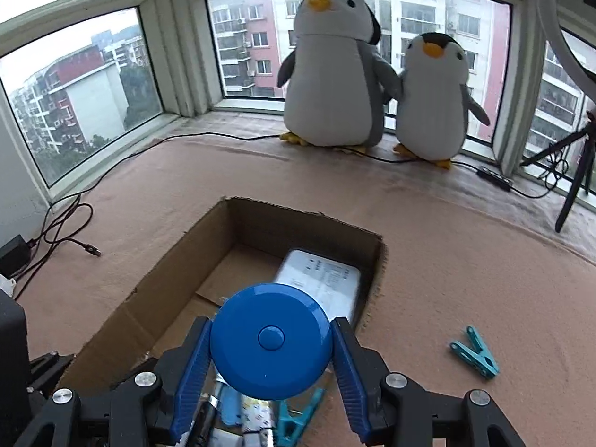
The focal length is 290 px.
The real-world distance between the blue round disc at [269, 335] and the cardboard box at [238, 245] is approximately 9 in.
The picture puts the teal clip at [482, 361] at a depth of 7 in.
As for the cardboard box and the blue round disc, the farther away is the cardboard box.
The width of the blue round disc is 2 in.
